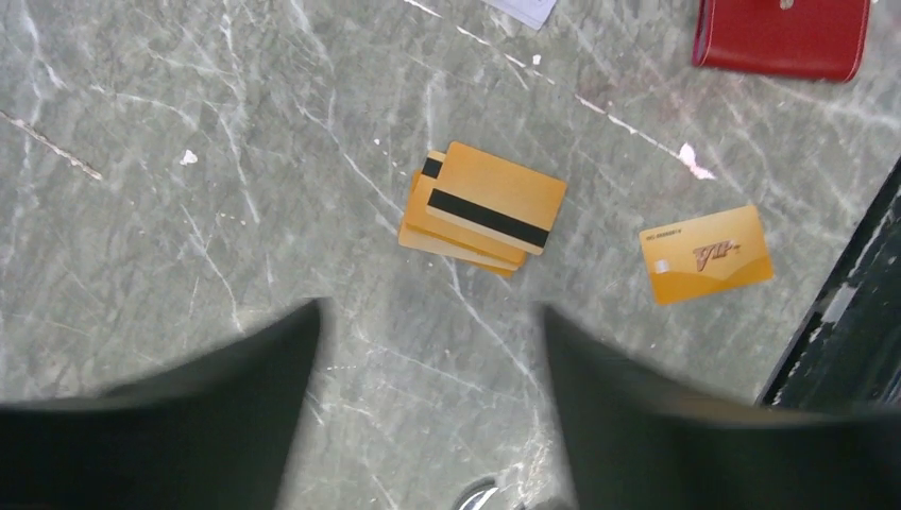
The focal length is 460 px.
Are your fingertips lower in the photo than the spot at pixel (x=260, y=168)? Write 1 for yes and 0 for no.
1.
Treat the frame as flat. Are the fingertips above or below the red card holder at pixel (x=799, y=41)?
Below.
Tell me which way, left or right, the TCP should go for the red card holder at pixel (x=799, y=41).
Right.
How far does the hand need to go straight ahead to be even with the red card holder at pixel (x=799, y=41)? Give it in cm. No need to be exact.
23cm.
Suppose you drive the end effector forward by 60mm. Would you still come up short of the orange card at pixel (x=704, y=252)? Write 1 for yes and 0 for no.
1
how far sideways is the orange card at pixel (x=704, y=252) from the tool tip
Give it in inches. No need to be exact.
Right 7in.
